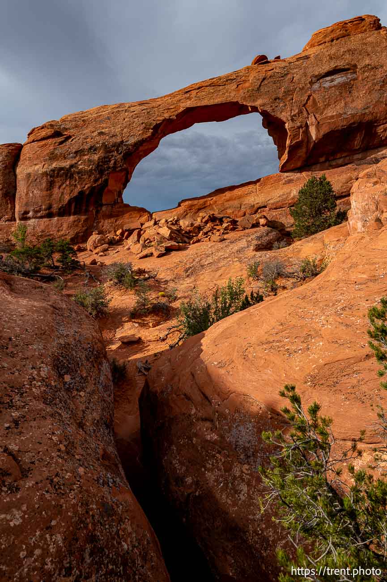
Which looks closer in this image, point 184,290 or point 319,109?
point 184,290

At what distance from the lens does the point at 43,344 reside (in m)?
3.26

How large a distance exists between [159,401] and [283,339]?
2104 mm

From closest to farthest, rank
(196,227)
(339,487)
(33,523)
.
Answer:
(33,523) → (339,487) → (196,227)

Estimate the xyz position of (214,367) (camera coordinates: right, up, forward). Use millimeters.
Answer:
(279, -1040, 4094)

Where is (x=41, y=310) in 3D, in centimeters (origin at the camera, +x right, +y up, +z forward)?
(-195, -24, 389)

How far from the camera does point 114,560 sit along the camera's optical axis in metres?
2.01

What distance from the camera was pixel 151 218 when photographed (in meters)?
22.8

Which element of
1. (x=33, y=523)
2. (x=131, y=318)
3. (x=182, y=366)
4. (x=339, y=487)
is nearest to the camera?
(x=33, y=523)

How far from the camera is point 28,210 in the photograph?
22.0 metres

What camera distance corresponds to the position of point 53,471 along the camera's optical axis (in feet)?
6.89

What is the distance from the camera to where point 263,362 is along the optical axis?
3.69 m

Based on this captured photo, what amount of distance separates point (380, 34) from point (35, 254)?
25963 millimetres

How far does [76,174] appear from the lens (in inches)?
850

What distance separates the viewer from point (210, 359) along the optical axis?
4250 millimetres

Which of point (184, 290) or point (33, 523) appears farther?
point (184, 290)

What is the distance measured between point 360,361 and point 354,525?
1798 mm

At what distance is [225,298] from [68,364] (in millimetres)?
5883

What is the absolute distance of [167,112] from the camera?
21281 mm

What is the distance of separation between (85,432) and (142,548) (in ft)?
3.50

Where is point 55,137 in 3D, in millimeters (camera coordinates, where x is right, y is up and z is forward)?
(-10237, 11380, 22375)

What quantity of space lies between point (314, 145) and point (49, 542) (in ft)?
79.1

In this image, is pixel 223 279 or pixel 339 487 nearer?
pixel 339 487
